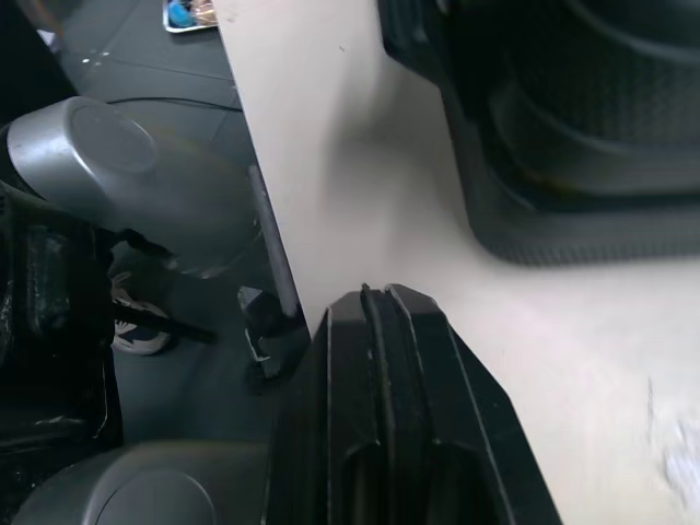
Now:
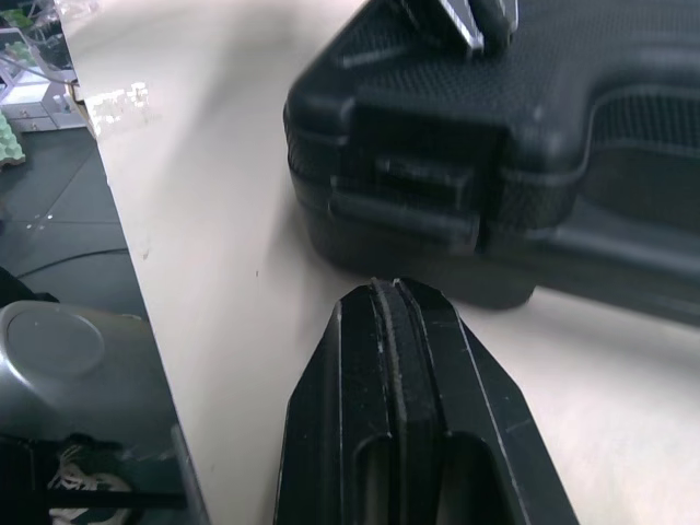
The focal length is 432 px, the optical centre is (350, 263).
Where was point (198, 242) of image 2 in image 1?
[269, 2]
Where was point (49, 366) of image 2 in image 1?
[108, 161]
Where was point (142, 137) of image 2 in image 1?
out of view
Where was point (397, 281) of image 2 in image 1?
on the gripper
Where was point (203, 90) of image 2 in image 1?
out of view
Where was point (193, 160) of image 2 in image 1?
out of view
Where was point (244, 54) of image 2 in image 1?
out of view
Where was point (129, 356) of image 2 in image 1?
[181, 170]
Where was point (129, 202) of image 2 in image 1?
out of view
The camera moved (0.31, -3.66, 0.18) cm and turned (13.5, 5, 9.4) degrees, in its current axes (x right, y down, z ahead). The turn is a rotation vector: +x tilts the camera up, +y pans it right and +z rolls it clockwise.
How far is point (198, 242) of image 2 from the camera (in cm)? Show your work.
Match in image 1: (269, 2)
Lens distortion: small
With the camera's turn undone = (269, 2) rotated by (-13.5, -5, -9.4) degrees = (209, 139)
Disparity in y = 139 - 242 = -103 px
Pixels from centre = 139 - 263 = -124 px
Depth = (focal length * move down - pixels from centre * move ahead) / disparity = (432 * (-3.66) - (-124) * 0.18) / (-103) = (-1581.12 - (-22.32)) / (-103) = -1558.8 / (-103) = 15.1 cm
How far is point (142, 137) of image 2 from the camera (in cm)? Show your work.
Match in image 1: out of view, so can't triangulate
Depth by eye ≈ 19.7 cm
